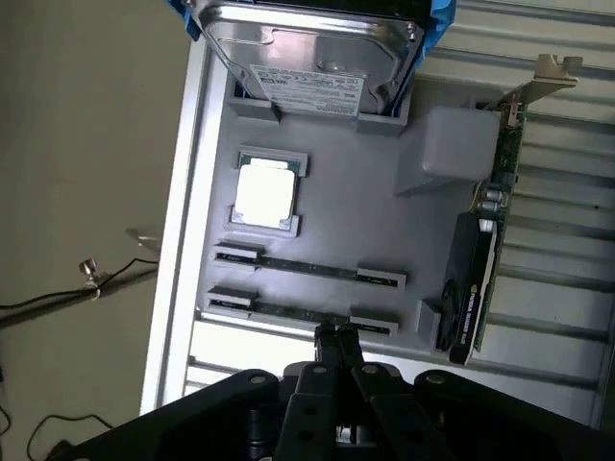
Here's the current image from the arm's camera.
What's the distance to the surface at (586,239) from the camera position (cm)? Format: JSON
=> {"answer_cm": 28.8}
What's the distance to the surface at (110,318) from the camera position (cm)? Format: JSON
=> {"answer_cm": 121.4}
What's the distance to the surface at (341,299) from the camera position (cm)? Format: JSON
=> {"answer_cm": 29.3}
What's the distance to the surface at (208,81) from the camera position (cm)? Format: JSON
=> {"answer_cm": 31.3}
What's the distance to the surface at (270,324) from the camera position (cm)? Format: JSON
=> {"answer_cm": 30.4}
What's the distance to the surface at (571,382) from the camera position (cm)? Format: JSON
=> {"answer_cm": 29.4}
